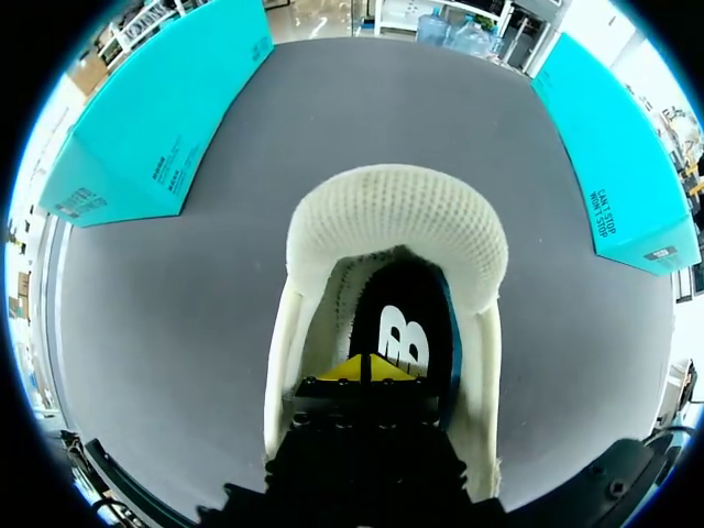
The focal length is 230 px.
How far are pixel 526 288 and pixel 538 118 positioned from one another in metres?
0.244

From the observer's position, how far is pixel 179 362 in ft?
0.434

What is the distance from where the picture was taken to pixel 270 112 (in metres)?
0.176

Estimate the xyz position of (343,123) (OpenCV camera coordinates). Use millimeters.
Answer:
(-21, -129, 173)

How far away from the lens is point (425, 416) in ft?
0.206

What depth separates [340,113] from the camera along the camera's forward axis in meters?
0.176

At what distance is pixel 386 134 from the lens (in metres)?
0.171

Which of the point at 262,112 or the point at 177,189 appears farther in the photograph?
the point at 262,112

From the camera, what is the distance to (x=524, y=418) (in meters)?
0.129

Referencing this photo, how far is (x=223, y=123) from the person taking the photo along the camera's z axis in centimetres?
17.5

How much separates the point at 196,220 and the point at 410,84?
254 millimetres

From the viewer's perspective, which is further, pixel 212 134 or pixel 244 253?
pixel 212 134

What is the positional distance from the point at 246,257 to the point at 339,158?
102 mm

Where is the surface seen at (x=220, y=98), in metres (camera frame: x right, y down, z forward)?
(-0.157, -0.185, 0.157)

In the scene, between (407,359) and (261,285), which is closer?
(407,359)

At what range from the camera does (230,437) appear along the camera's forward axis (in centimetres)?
12.3

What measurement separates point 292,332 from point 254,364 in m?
0.093
